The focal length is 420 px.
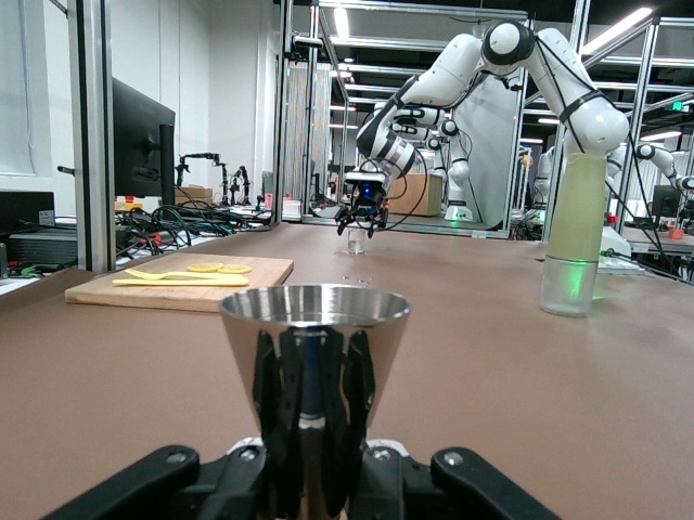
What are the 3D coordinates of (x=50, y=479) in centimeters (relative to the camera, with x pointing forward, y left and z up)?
(22.1, 16.0, -11.4)

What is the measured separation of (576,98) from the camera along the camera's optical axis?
1.004 meters

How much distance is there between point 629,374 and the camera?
0.414 m

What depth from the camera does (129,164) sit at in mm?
1226

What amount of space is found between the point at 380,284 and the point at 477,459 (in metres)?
0.649

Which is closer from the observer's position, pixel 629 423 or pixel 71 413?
pixel 71 413

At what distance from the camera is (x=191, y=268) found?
26.51 inches

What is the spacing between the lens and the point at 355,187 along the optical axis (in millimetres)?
1068

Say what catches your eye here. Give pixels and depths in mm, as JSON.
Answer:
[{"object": "shiny metal cup", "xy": [313, 375], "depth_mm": 96}]

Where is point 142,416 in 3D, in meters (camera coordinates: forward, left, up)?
(0.286, 0.143, -0.105)

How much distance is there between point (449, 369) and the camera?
0.398m

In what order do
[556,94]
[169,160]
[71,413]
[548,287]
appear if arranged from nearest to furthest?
[71,413] → [548,287] → [556,94] → [169,160]

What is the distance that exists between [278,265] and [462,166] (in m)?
2.513

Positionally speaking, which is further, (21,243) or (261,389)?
(21,243)

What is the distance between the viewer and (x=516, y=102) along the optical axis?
7.869 feet

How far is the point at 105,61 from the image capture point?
0.615 metres

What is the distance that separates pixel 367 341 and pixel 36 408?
299 mm

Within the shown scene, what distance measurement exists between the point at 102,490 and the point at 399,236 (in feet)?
5.203
